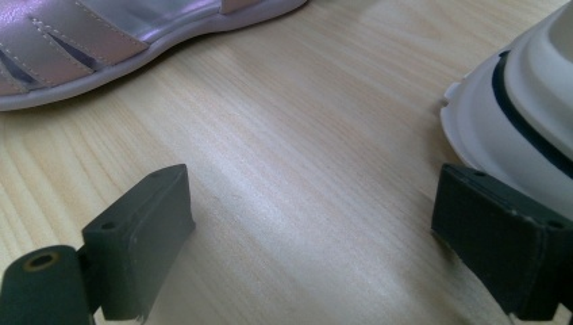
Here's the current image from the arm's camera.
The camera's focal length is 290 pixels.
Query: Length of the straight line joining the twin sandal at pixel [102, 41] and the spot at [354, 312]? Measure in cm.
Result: I get 13.2 cm.
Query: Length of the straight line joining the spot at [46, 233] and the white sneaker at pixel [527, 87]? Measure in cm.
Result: I get 15.7 cm.
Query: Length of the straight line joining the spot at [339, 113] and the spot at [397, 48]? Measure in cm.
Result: I get 5.1 cm.
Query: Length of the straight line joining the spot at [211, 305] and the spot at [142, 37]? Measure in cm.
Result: I get 11.1 cm.
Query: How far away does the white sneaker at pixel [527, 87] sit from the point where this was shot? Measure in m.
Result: It's roughly 0.082 m from the lens.
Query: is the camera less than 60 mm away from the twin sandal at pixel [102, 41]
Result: No
